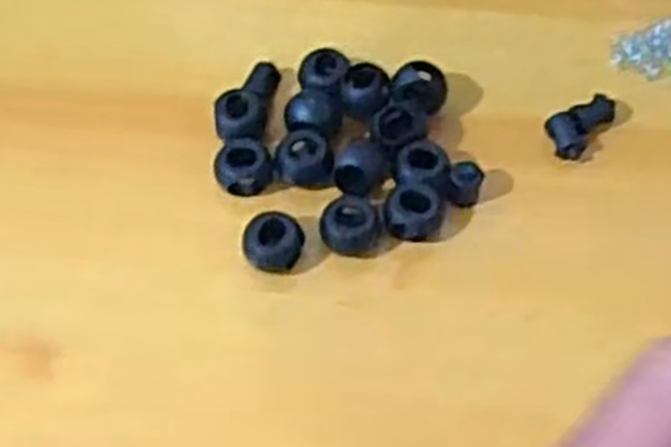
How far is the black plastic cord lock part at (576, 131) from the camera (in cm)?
30.9
